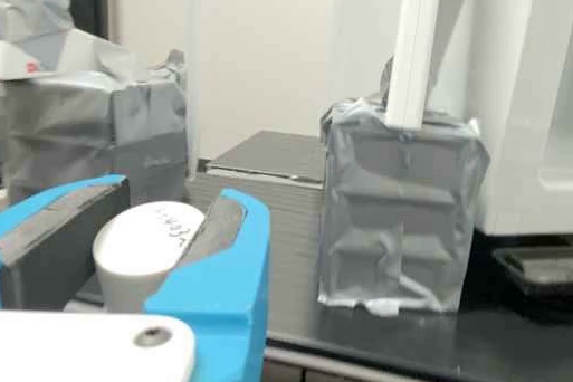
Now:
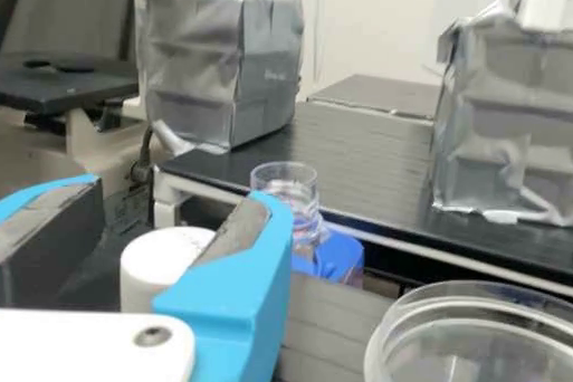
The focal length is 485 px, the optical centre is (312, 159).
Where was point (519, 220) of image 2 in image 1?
[401, 310]
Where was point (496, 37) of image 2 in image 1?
[362, 134]
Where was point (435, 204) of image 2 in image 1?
[320, 299]
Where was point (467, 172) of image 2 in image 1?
[348, 264]
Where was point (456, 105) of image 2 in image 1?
[332, 199]
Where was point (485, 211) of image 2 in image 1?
[368, 302]
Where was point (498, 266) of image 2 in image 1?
[377, 369]
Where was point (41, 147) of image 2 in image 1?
out of view
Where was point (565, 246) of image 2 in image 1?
[446, 333]
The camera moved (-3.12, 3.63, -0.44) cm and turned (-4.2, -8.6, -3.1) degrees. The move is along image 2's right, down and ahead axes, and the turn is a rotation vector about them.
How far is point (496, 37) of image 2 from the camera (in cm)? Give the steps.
Same point in image 1: (362, 134)
Lens distortion: small
Without the rotation = (362, 134) rotated by (4.2, 8.6, 3.1) degrees = (440, 102)
Shift in y = 102 − 37 = 65 px
Pixels from centre = 102 − 159 = -57 px
Depth = (focal length × move down − pixels from centre × move ahead) / shift = (485 × 3.63 − (-57) × (-0.44)) / 65 = (1760.55 − 25.08) / 65 = 1735.47 / 65 = 26.7 cm
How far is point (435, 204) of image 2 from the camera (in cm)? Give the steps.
Same point in image 1: (320, 299)
Lens distortion: small
Without the rotation = (320, 299) rotated by (4.2, 8.6, 3.1) degrees = (386, 265)
Shift in y = 265 − 204 = 61 px
Pixels from centre = 265 − 159 = 106 px
Depth = (focal length × move down − pixels from centre × move ahead) / shift = (485 × 3.63 − 106 × (-0.44)) / 61 = (1760.55 − (-46.64)) / 61 = 1807.19 / 61 = 29.6 cm
